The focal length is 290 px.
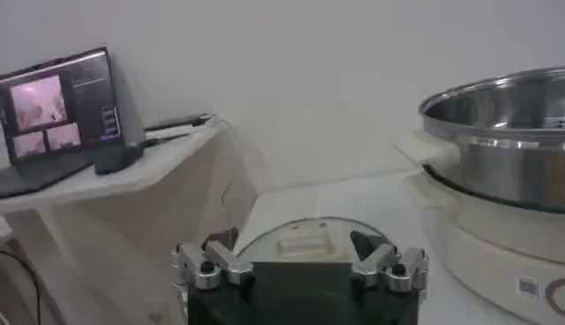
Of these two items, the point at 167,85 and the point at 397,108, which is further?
the point at 167,85

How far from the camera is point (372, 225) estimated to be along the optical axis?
1.784ft

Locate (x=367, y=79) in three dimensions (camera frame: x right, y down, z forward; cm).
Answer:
(20.0, -19.0, 66.6)

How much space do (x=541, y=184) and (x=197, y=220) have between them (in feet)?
2.62

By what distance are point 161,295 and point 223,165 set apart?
56.4 centimetres

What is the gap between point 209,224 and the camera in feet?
2.86

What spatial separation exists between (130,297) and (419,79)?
45.20 inches

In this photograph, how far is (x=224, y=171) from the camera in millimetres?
803

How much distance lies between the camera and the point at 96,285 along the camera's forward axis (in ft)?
3.43

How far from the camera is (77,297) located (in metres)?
0.91

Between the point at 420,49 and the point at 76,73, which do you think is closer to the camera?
the point at 420,49

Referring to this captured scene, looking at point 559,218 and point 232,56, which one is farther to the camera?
point 232,56

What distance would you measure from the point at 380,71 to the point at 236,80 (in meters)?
0.34

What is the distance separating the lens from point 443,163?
1.014ft

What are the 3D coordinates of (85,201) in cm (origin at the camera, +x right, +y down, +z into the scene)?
(-62.3, 12.4, 92.1)

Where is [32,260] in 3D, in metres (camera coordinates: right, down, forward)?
(-0.697, 0.273, 0.812)

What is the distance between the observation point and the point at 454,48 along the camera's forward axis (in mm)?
613

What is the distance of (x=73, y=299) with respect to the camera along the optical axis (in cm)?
89.8

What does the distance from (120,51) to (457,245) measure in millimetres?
830

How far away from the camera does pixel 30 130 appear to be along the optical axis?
2.553ft

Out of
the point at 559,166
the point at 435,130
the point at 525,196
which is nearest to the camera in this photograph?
the point at 559,166

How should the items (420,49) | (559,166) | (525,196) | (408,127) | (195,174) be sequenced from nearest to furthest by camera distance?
(559,166)
(525,196)
(420,49)
(408,127)
(195,174)

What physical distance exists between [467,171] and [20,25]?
3.456 feet
